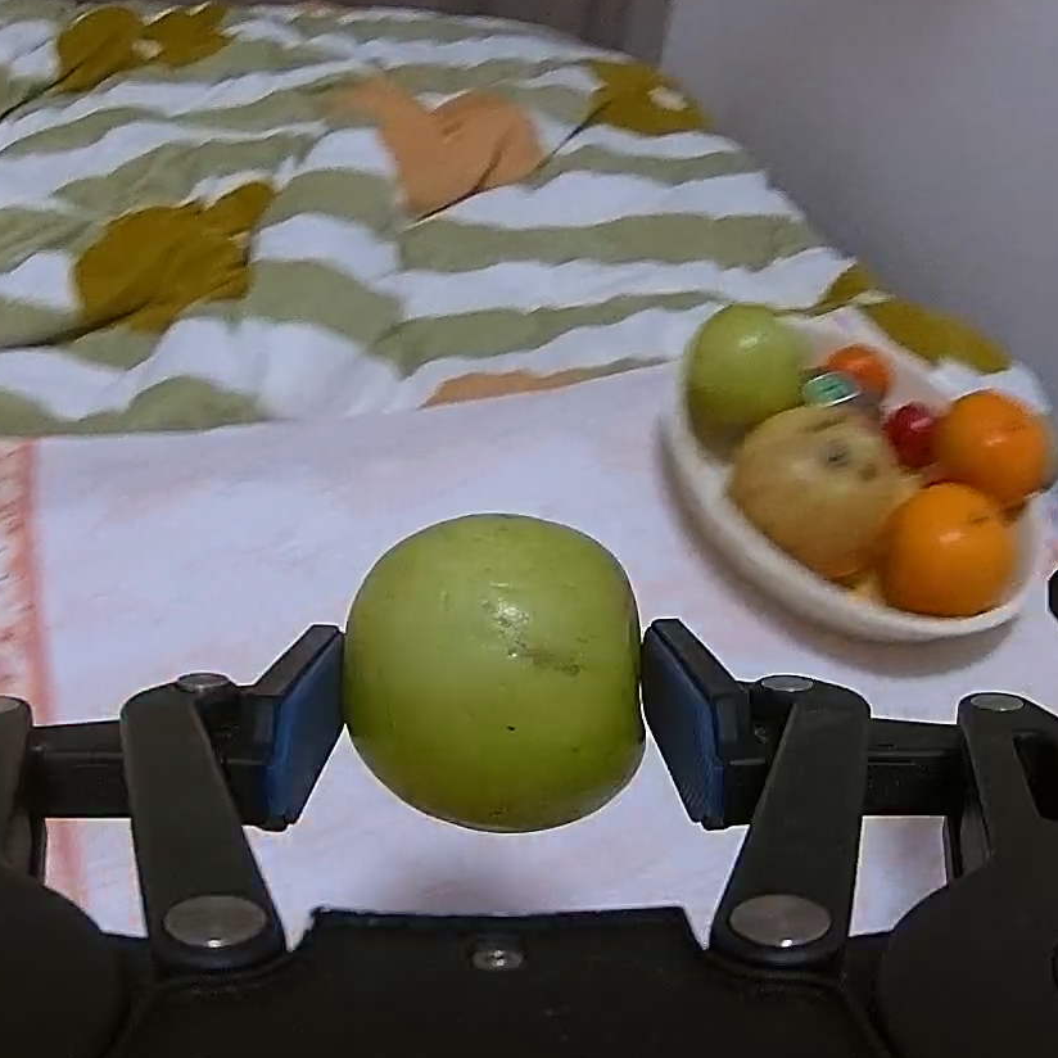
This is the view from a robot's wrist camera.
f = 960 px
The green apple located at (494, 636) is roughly 43 mm across.
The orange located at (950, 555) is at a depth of 357 mm.
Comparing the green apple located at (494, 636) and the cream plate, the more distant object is the cream plate.
